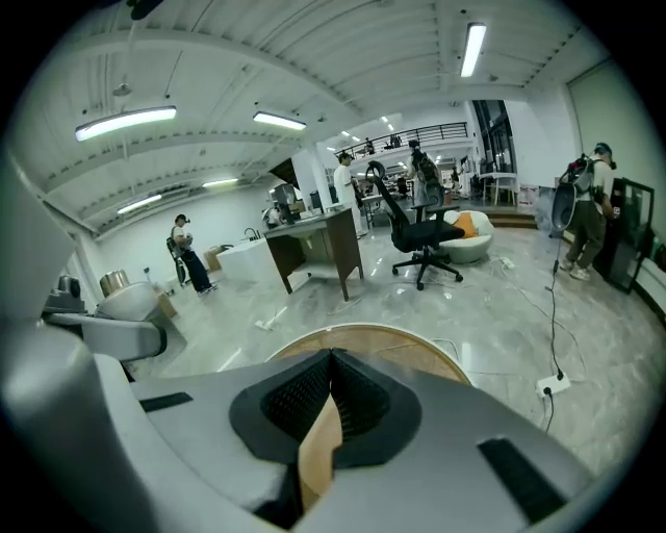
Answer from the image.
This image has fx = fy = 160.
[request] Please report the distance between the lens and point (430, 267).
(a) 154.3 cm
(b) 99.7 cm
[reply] (a) 154.3 cm
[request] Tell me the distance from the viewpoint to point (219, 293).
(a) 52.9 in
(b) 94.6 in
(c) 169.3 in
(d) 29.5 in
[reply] (b) 94.6 in
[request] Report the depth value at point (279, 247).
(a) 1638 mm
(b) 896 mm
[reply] (a) 1638 mm
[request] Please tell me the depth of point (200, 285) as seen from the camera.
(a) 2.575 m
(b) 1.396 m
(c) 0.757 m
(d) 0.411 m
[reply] (a) 2.575 m
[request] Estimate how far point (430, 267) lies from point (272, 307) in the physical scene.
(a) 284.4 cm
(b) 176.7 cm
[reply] (b) 176.7 cm
